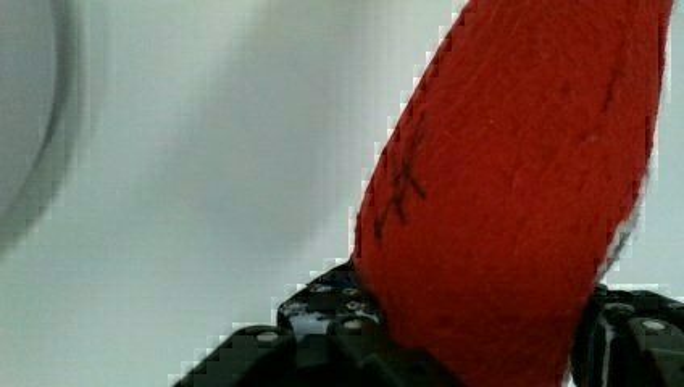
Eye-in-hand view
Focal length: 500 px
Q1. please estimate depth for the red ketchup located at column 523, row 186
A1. 11.7 cm.

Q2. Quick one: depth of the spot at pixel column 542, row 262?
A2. 11.7 cm.

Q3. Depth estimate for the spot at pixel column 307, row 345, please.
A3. 10.9 cm.

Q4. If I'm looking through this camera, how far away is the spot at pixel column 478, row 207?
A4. 11.9 cm.

